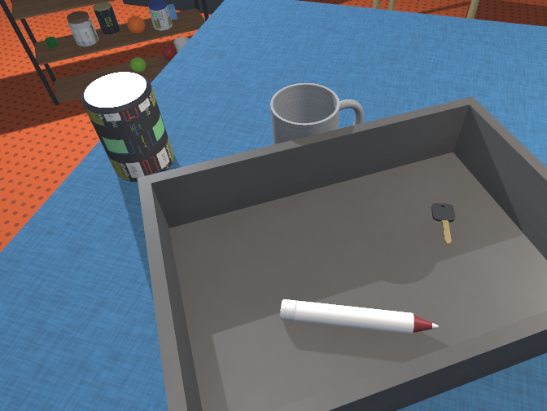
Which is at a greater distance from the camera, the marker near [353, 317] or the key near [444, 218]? The key
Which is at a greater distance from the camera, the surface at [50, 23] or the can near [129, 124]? The surface at [50, 23]
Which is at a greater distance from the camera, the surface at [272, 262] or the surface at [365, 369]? The surface at [272, 262]
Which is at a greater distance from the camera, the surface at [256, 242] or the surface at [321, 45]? The surface at [321, 45]
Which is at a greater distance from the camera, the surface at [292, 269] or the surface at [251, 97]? The surface at [251, 97]
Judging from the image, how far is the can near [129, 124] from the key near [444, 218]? 13.9 inches
